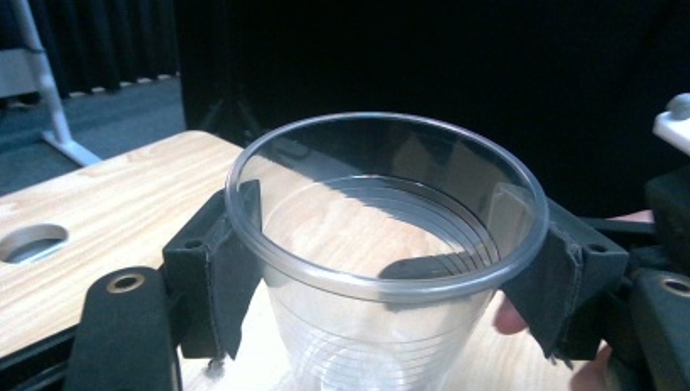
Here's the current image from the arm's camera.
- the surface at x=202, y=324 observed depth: 2.9 inches
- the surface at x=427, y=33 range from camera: 35.0 inches
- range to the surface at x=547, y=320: 2.9 inches
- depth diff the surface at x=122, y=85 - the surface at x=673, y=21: 55.6 inches
